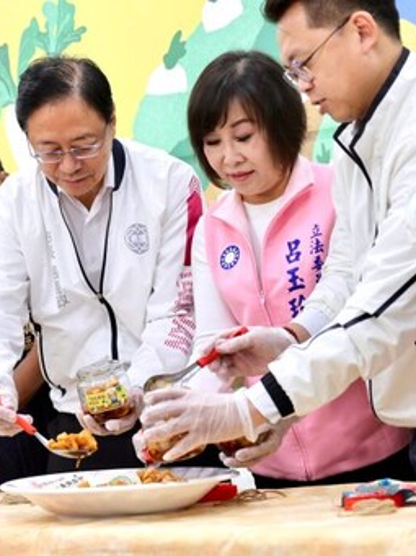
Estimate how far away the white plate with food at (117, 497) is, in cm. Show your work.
Endpoints: (1, 490), (234, 477)
True size ≈ 32.1 cm
Size in the image = √((234 - 1)² + (490 - 477)²) = 233 px
Focal length ≈ 1150 px
Distance from the camera = focal length · true size / size in the image = 1150 · 32.1 / 233 = 158.4 cm
